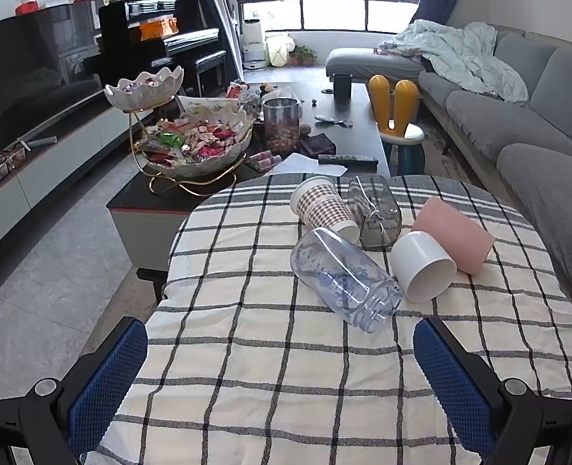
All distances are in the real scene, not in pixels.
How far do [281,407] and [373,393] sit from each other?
8.8 centimetres

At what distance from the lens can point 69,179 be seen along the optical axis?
1447 mm

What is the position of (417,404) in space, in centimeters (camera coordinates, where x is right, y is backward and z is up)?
(12.5, -25.6, -16.4)

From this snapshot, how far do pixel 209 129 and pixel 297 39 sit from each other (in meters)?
4.221

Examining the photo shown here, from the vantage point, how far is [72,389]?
6.2 cm

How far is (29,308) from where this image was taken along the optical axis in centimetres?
95.0

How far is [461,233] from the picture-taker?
0.364 m

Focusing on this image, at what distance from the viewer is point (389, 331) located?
0.328 metres

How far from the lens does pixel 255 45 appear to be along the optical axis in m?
4.171

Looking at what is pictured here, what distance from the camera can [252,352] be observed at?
0.316 metres

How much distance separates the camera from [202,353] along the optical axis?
31.5 cm

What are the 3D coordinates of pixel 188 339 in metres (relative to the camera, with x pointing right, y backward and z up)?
(-0.106, -0.328, -0.118)

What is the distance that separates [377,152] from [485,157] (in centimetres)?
62.0

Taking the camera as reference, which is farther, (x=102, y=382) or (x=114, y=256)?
(x=114, y=256)

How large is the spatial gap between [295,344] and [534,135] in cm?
136.9

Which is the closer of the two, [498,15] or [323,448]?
[323,448]

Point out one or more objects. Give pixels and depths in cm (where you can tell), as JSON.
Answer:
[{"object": "jar", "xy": [282, 124], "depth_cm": 85.1}, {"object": "pink cup", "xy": [455, 229], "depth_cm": 36.8}, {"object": "glass", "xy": [376, 208]}, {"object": "clear plastic cup", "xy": [345, 278]}, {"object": "television", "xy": [32, 76], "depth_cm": 125.2}, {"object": "dark coffee table", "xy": [352, 124], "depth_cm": 106.9}]

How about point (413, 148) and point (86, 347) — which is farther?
point (413, 148)
